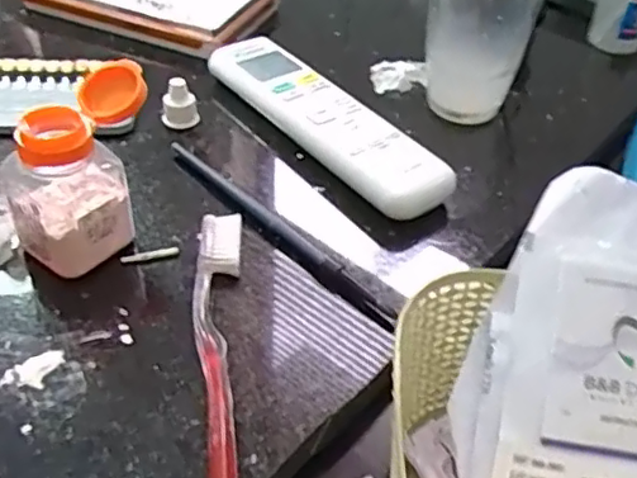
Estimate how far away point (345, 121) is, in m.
0.40
